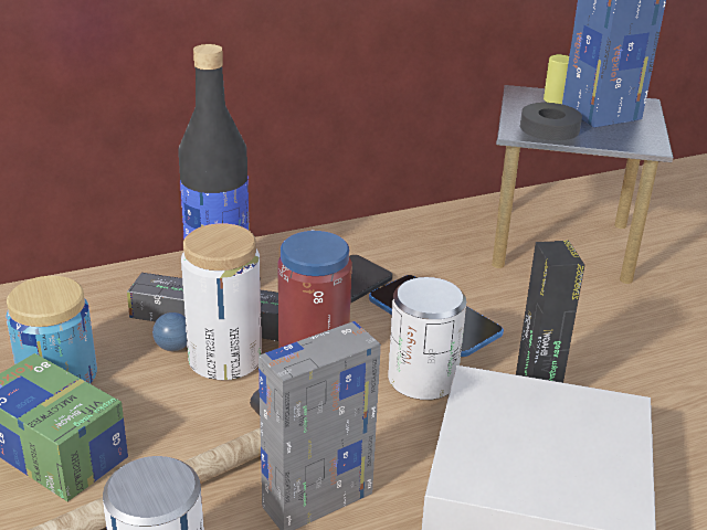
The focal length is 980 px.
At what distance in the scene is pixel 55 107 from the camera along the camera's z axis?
4.576 feet

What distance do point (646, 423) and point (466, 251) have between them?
42.3 centimetres

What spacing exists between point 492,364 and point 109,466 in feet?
1.378

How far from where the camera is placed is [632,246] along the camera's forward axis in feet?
3.922

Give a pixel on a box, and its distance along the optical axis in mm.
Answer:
(51,425), 862 mm

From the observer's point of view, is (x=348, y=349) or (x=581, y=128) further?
(x=581, y=128)

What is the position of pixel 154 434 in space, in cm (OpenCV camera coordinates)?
(-19.6, 16.7, 95.8)

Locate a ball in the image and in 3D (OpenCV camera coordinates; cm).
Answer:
(170,331), at (-19.6, 7.2, 104.7)

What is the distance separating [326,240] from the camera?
39.81 inches

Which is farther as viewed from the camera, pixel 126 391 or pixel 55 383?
pixel 126 391

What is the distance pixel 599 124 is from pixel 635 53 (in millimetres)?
91

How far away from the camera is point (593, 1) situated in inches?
44.68

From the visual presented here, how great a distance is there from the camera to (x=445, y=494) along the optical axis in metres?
0.824

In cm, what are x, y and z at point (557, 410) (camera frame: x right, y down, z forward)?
(19.2, 13.7, 92.2)

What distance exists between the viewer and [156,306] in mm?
1107

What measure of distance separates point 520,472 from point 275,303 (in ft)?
1.197

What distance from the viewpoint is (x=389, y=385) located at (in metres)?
1.035

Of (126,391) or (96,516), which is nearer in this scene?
(96,516)

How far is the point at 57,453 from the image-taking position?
2.782 ft

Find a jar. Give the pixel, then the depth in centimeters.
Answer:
[222, 300], 97.3 centimeters
